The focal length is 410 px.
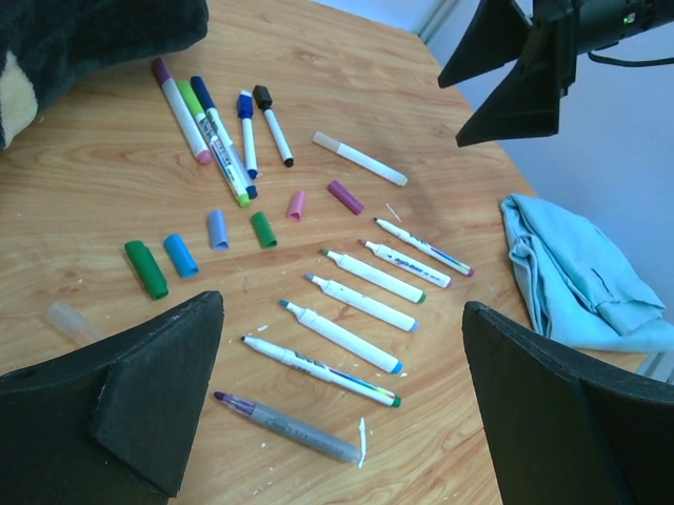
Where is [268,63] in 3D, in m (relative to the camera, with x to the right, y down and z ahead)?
(-0.090, -0.230, 0.488)

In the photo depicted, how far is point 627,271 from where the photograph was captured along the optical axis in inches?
24.89

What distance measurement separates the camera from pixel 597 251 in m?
0.62

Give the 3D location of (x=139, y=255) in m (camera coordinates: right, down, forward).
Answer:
(-0.133, -0.001, 0.267)

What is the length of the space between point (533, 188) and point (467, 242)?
0.29 metres

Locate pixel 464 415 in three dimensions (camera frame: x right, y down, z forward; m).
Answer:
(0.104, 0.136, 0.351)

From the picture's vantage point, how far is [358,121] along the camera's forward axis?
525 millimetres

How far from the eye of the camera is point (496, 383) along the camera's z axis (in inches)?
4.54

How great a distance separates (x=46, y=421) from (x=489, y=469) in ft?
1.15

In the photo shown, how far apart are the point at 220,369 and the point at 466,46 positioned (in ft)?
1.17

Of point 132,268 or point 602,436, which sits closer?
point 602,436

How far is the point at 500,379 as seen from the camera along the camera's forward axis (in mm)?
112

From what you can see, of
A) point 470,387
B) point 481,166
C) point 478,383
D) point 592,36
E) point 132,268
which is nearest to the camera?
point 478,383

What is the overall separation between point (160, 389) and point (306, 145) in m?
0.37

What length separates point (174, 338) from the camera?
10.8 cm

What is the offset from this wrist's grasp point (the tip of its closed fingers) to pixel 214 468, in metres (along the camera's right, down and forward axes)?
(-0.073, 0.103, 0.083)

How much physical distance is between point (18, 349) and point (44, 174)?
124 millimetres

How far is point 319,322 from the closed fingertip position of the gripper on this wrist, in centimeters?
16.8

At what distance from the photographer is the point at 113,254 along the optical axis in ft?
0.88

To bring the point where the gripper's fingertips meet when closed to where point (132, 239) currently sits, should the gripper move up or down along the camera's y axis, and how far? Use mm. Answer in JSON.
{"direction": "up", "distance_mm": 30}

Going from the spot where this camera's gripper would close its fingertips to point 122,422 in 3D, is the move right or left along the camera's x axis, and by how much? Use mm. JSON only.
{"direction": "left", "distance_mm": 45}

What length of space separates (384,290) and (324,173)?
5.53 inches

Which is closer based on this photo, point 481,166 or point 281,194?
point 281,194

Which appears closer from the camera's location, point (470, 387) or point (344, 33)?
point (470, 387)

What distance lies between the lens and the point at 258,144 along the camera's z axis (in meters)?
0.40

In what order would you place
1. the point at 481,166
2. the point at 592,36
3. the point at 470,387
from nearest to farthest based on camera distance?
the point at 592,36
the point at 470,387
the point at 481,166

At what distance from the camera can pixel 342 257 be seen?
0.37 m
